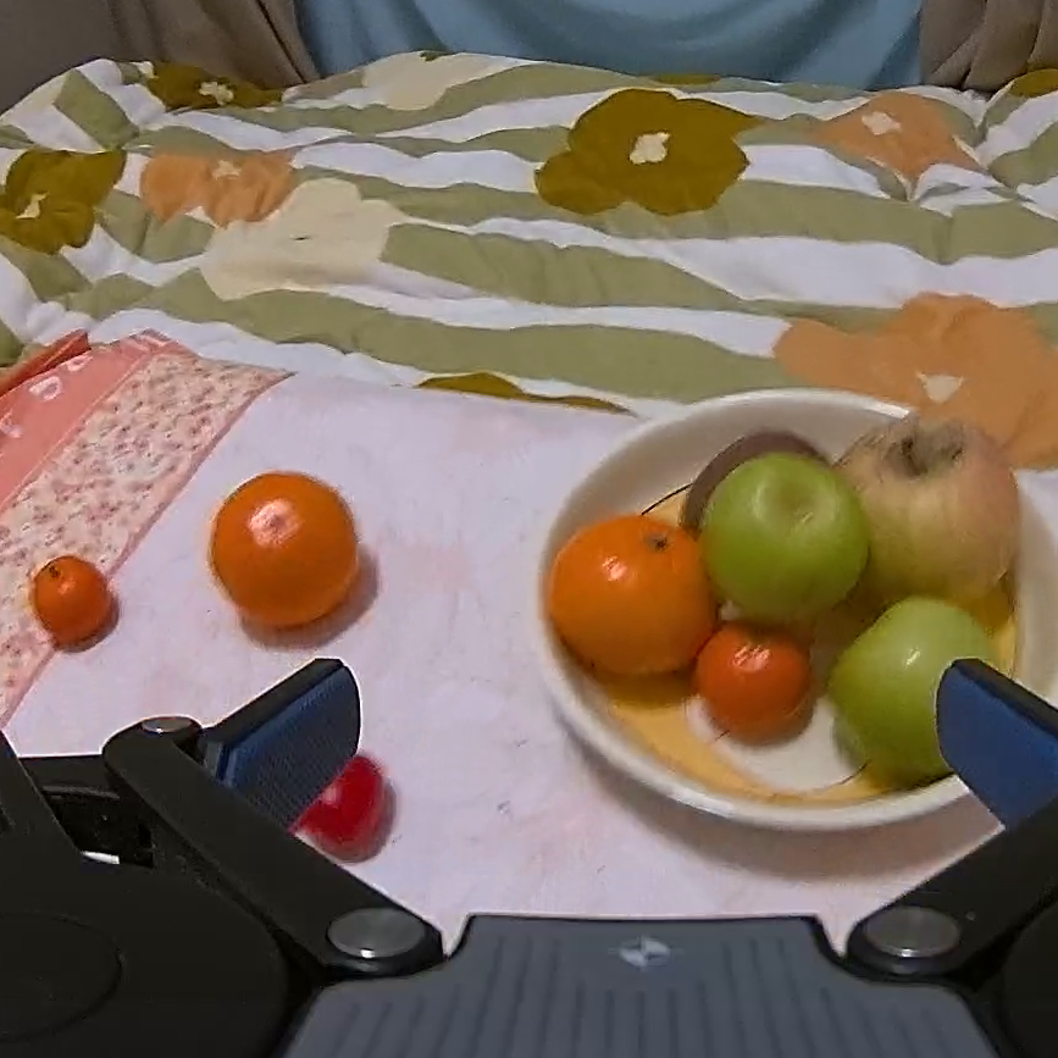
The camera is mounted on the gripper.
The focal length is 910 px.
estimated width of the green apple near (x=786, y=542):
5.2 cm
lens-to-bowl distance:
37.8 cm
3D dist the green apple near (x=786, y=542) to the bowl near (x=651, y=459):
11.4 cm
